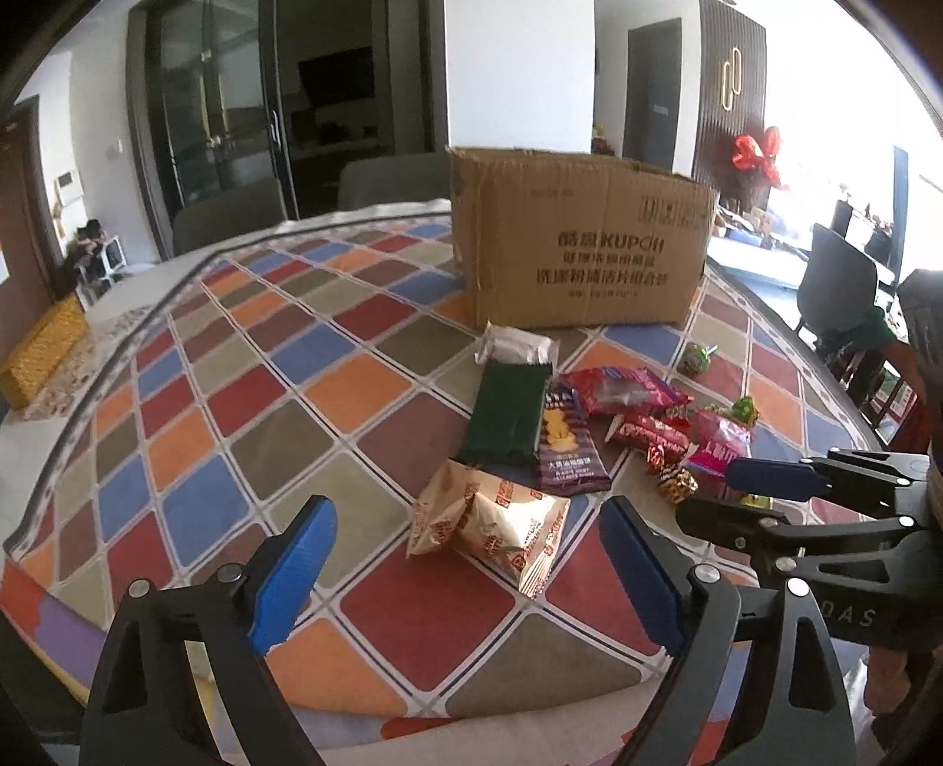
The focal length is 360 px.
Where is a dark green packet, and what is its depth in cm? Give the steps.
Position in the image: (502, 432)
Endpoints: (474, 408), (541, 420)
Apparent size = sqrt((541 - 474)**2 + (420 - 408)**2) = 68 px
Physical size ~ 4.5 cm
Distance = focal length * physical size / apparent size = 360 * 4.5 / 68 = 23.8 cm
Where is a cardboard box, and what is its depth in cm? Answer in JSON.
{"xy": [561, 240], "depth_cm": 25.4}
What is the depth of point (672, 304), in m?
0.308
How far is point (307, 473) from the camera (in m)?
0.215
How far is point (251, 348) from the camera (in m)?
0.320
